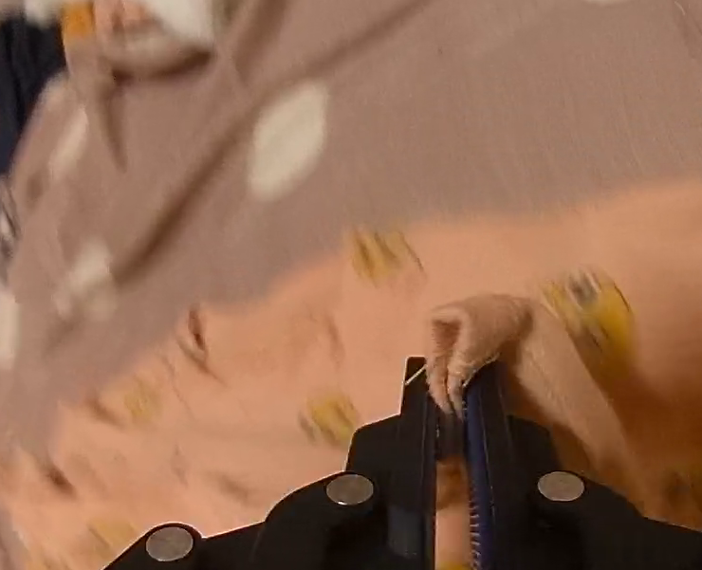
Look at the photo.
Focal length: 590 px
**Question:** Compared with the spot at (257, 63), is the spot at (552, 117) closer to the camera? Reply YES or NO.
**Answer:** YES

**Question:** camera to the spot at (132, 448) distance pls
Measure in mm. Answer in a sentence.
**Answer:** In this image, the depth of the spot at (132, 448) is roughly 270 millimetres.

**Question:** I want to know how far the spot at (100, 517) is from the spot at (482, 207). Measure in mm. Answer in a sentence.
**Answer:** The actual distance between the spot at (100, 517) and the spot at (482, 207) is close to 207 millimetres.

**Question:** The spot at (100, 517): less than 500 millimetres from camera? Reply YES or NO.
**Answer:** YES

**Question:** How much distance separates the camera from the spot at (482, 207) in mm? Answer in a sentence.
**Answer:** The distance from the camera to the spot at (482, 207) is 208 millimetres.

